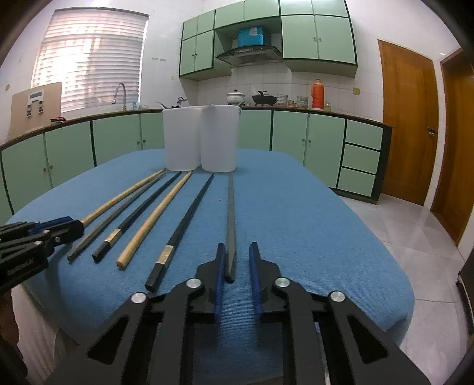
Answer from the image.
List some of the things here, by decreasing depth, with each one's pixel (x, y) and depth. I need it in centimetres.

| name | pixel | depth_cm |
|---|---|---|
| white pot | [235, 98] | 197.2 |
| range hood | [243, 56] | 169.2 |
| orange thermos | [317, 90] | 137.6 |
| white plastic container | [181, 126] | 30.0 |
| white plastic container | [219, 126] | 29.5 |
| light wooden chopstick | [87, 220] | 14.7 |
| black chopstick | [230, 267] | 11.1 |
| light wooden chopstick | [124, 258] | 10.9 |
| black chopstick | [97, 256] | 10.6 |
| black chopstick | [155, 279] | 9.8 |

